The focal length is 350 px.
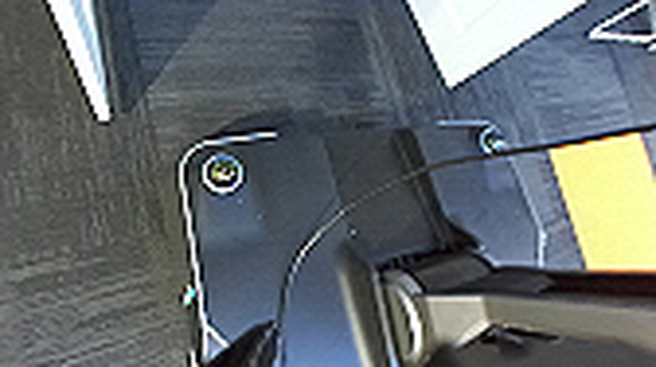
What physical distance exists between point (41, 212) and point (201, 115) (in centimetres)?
34.8

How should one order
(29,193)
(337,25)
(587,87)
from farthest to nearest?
(587,87), (337,25), (29,193)

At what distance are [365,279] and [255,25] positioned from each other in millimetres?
702

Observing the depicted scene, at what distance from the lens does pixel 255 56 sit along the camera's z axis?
856 mm

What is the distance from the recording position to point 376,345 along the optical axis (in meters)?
0.468

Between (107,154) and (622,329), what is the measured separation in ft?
2.602

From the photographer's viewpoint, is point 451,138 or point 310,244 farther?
point 451,138

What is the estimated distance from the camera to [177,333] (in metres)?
0.671

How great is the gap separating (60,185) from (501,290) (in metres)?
0.738

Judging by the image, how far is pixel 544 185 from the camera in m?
1.216

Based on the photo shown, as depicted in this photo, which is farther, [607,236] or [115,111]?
[607,236]

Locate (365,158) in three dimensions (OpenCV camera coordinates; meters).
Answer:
(0.077, -0.065, 0.644)

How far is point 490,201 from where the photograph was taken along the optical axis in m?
0.672

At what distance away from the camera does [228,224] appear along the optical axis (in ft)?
1.543

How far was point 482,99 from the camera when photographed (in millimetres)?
1164

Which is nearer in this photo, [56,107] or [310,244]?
[310,244]

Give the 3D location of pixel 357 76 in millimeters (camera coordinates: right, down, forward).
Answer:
(94, -325, 969)

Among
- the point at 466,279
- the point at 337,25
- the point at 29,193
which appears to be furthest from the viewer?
the point at 337,25

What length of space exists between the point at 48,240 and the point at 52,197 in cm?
7.8

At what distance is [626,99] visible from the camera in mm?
1548

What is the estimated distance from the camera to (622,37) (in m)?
1.626

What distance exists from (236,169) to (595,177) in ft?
4.256

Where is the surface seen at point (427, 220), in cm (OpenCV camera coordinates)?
(18.8, 5.0, 63.3)
